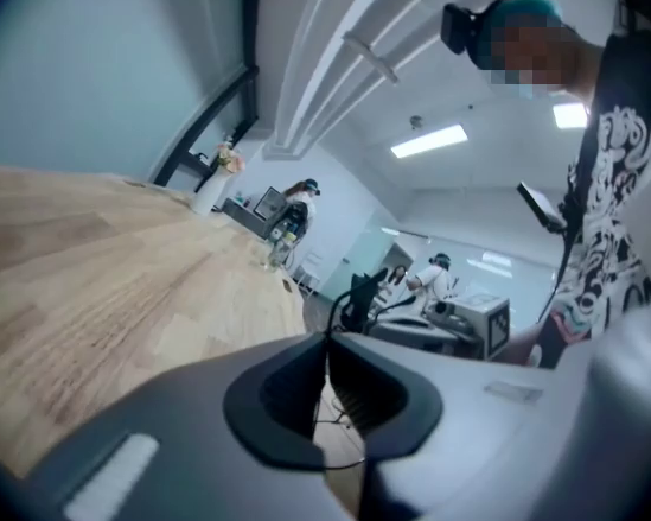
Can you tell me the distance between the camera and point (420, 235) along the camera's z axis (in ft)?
12.11

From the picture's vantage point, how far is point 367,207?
12.578 ft

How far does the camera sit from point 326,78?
99.6 cm

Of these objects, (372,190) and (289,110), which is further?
(372,190)

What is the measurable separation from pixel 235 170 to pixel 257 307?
637mm

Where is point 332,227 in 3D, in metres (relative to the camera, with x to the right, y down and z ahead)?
(0.149, -0.690, 3.652)

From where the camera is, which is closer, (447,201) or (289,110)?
(289,110)

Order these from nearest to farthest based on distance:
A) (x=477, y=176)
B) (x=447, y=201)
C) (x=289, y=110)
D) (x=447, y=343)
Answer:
(x=447, y=343) → (x=289, y=110) → (x=477, y=176) → (x=447, y=201)

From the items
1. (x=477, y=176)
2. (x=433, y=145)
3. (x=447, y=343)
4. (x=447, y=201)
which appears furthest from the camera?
(x=447, y=201)

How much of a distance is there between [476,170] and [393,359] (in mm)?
3779

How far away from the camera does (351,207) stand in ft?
12.12

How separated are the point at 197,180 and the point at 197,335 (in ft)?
7.55

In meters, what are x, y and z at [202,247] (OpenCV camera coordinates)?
(-0.350, -0.032, 0.448)

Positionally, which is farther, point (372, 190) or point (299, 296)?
point (372, 190)

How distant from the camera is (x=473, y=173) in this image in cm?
244.0

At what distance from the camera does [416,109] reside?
2.01 metres

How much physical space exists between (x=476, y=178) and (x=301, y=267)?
3.76 meters

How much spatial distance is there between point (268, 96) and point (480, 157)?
312.6 centimetres

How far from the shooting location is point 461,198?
302.5cm

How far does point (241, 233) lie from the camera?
0.96 metres

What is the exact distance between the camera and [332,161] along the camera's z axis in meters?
3.31

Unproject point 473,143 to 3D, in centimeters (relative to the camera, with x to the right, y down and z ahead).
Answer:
(225.6, -172.3, 189.9)

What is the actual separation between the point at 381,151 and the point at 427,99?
182.5 cm
